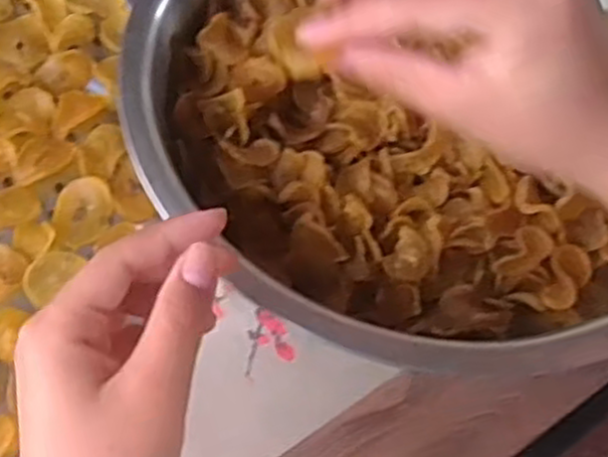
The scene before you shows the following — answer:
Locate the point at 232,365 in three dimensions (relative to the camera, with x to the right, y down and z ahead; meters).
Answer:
(-0.039, 0.073, 0.413)

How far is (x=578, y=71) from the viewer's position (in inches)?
10.70

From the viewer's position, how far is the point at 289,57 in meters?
0.288

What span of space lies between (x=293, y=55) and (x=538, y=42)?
0.082m

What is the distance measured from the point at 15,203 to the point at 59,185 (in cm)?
2.9

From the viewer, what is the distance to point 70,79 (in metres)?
0.467

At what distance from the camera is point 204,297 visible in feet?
0.852

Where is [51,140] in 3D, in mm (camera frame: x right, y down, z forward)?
(-155, -54, 450)

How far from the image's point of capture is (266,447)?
1.316 feet

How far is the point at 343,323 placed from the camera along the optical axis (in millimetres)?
351

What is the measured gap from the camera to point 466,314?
0.402 metres

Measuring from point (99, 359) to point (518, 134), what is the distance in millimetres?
165

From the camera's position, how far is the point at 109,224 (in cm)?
43.3

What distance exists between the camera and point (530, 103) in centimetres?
27.7

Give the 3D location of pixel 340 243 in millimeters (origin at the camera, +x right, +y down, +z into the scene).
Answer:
(16, 7, 401)

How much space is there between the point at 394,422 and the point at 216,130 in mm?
178

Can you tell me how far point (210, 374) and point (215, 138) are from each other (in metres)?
0.127
